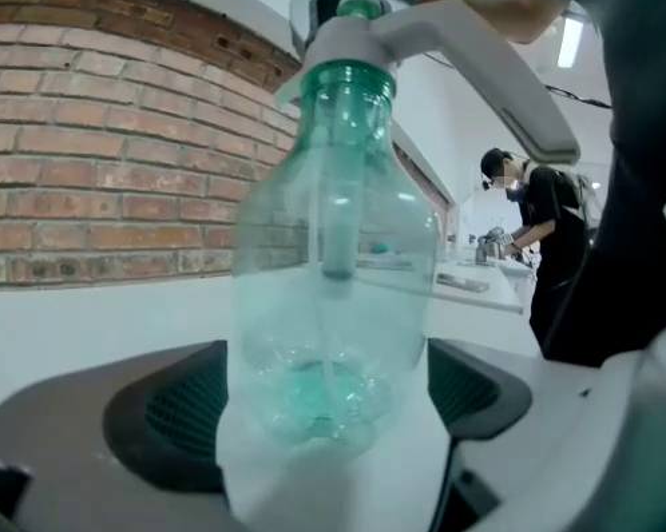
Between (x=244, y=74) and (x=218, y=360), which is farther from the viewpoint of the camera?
(x=244, y=74)

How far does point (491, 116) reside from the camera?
1.84 m

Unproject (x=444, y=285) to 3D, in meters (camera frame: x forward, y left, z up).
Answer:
(0.476, -0.283, -0.053)

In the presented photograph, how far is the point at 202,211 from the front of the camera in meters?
0.41

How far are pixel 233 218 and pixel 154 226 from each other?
0.613ft

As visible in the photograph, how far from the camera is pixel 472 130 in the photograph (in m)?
2.19

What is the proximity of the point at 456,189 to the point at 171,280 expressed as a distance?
2.96 m

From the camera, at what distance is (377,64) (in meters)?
0.08

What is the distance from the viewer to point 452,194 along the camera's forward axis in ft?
7.02

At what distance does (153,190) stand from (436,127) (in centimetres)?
198.7

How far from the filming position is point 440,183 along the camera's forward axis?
1.70 meters

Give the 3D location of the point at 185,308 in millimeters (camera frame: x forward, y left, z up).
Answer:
(272, 228, -69)

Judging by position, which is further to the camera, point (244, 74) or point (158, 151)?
point (244, 74)

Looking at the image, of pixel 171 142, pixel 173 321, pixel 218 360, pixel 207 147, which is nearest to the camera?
pixel 218 360

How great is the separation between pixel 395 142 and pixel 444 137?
114.9cm

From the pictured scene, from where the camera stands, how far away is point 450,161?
1874 millimetres

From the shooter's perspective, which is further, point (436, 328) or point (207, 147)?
point (207, 147)

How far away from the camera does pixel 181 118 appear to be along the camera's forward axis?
0.32m

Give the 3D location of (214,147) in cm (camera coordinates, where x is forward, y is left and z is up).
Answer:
(39.5, 28.7, 28.0)

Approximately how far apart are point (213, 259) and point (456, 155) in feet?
9.61

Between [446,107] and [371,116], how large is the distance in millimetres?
2635

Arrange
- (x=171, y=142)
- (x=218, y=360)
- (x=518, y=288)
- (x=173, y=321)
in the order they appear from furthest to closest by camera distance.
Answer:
1. (x=518, y=288)
2. (x=171, y=142)
3. (x=173, y=321)
4. (x=218, y=360)

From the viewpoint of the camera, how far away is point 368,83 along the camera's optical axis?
0.08m
